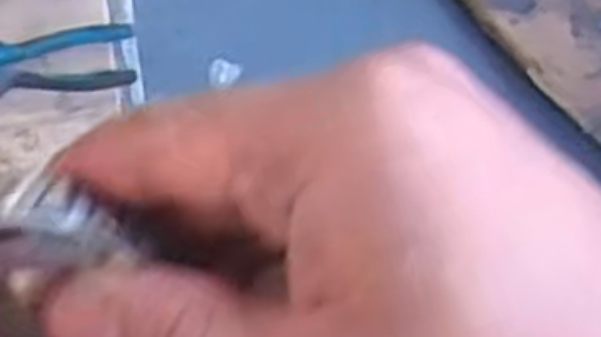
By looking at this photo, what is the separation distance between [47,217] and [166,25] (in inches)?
27.80

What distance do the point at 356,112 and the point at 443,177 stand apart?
1.7 cm

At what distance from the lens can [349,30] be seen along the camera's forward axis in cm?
91.3

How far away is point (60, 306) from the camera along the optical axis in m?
0.221

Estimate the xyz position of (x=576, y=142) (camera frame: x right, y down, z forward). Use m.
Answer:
(0.197, -0.019, 0.857)

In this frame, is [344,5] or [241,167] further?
[344,5]

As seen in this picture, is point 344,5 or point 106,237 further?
point 344,5

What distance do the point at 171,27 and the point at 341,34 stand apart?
0.131m

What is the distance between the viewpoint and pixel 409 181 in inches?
7.32

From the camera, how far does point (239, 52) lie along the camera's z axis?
0.909 m

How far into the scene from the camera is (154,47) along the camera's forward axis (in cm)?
90.8

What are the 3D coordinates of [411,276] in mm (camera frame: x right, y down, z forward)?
(17, 16, 184)

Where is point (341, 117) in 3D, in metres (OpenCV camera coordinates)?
(0.007, -0.008, 0.193)

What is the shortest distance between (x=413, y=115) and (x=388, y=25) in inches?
28.29

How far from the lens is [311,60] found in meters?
0.915

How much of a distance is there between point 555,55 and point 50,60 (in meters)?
0.369

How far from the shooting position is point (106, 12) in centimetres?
90.6

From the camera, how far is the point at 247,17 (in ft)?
3.026

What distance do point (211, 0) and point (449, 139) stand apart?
750 millimetres

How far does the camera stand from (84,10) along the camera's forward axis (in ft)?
2.944
